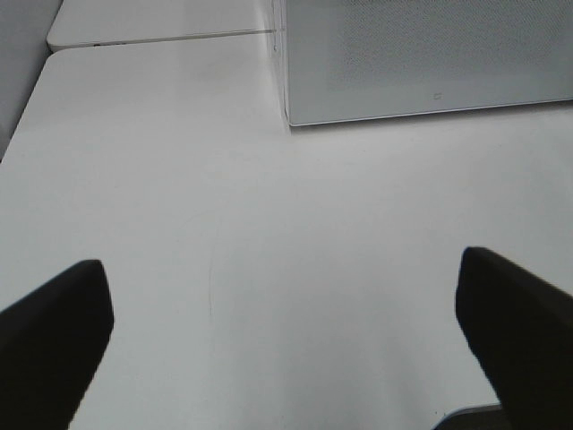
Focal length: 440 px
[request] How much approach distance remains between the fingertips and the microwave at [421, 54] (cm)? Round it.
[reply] 38
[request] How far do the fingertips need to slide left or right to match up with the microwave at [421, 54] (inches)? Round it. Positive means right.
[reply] 6
